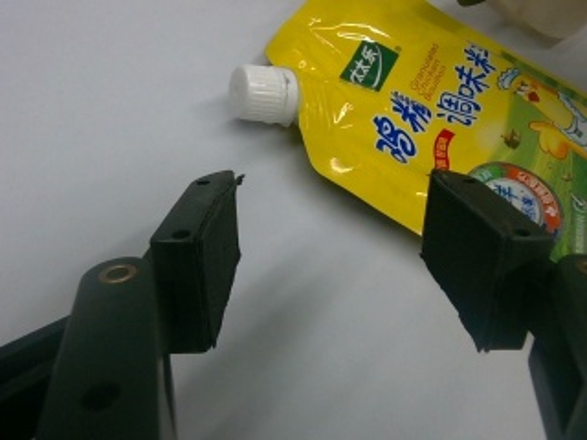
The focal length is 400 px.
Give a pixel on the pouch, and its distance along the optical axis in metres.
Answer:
[487, 129], 0.179 metres

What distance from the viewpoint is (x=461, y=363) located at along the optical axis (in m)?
0.14

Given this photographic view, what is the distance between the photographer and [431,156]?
0.550 ft

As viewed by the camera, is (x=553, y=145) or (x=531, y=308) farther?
(x=553, y=145)

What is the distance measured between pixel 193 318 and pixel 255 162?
8.8 centimetres

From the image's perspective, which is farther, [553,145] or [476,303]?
[553,145]

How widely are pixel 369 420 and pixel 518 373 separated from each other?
6.3cm

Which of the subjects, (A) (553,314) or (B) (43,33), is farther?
(B) (43,33)

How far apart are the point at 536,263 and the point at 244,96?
109mm

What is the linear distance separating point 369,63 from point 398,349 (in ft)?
0.43

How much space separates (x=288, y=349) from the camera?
4.93 inches

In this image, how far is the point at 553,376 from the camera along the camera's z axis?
0.219 feet

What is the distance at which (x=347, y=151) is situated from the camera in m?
0.15

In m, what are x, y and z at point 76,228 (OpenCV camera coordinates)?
(-0.068, 0.003, 0.126)

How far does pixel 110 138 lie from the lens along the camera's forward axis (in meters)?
0.14

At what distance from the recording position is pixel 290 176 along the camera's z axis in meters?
0.16

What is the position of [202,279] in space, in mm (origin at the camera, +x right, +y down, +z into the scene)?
(-17, 11, 76)

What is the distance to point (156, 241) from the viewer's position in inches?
2.93
